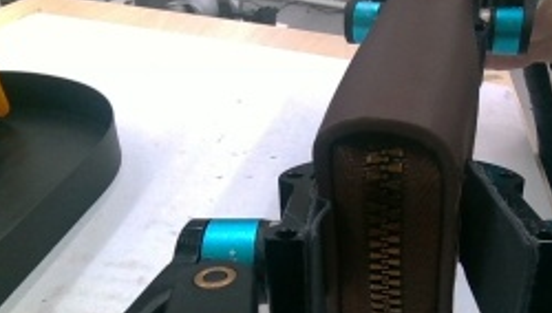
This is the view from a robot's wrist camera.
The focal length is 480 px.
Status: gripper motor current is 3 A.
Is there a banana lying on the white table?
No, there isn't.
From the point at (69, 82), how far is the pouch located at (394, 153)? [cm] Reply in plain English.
Straight line: 32.4 cm.
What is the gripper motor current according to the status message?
3 A
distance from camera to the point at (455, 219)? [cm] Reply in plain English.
Its depth is about 8.5 cm.
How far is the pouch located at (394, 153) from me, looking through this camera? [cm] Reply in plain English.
Maybe 8.3 cm.
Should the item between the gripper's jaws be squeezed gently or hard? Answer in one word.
Gently
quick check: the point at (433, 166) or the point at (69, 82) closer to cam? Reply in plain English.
The point at (433, 166) is in front.
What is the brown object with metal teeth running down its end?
It is a brown case or pouch with a zipper.
